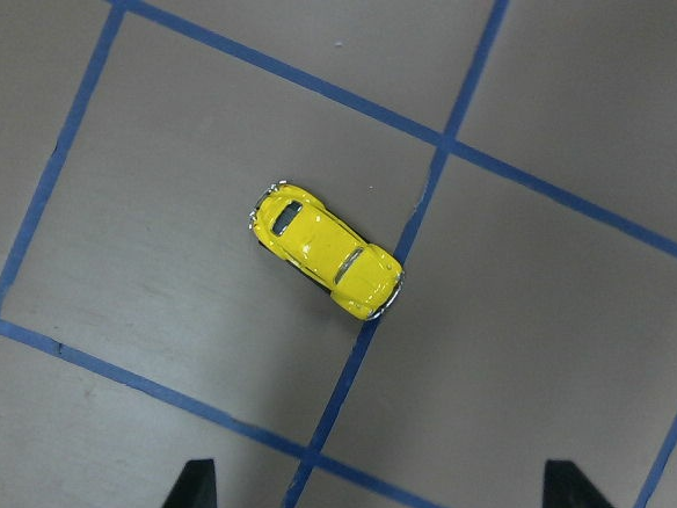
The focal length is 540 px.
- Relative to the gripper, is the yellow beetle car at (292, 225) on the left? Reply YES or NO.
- YES
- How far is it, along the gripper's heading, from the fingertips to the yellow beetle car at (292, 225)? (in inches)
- 7.5 in
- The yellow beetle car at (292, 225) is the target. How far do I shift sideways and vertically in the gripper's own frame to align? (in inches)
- left: 1.5 in, up: 2.9 in
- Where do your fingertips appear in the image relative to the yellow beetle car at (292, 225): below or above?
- below
